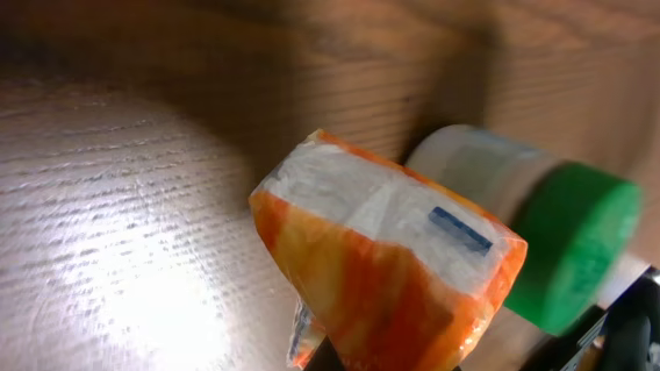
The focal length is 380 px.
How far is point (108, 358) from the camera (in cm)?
12.6
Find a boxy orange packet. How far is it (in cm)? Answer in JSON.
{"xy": [399, 259], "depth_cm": 7.3}
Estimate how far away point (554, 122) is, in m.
0.257
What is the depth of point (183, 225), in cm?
12.4
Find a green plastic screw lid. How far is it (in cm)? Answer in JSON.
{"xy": [576, 219], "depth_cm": 12.7}
